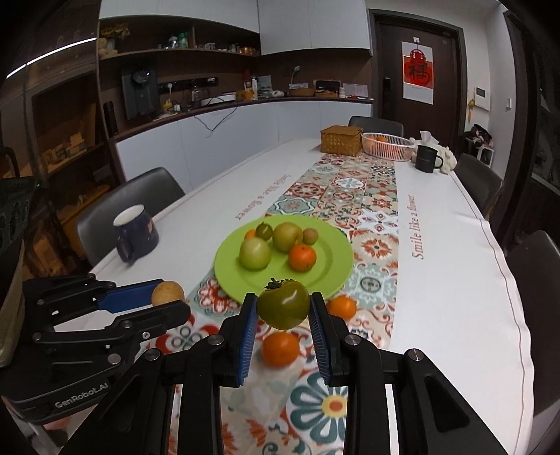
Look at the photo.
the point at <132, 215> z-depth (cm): 37.9
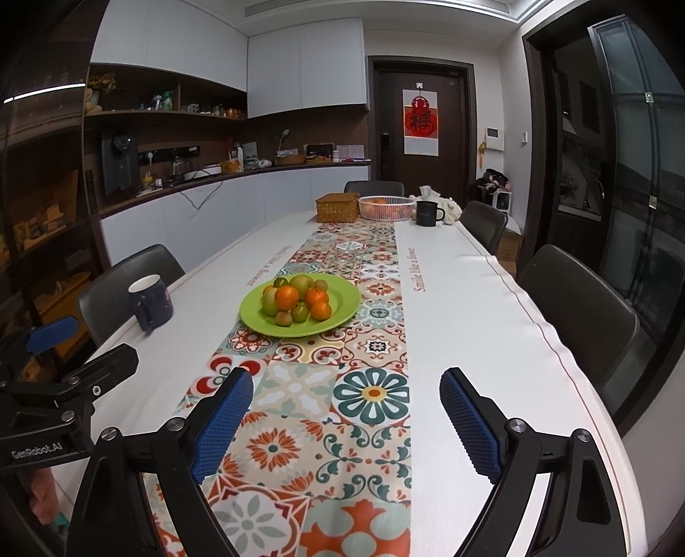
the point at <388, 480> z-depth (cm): 20.2
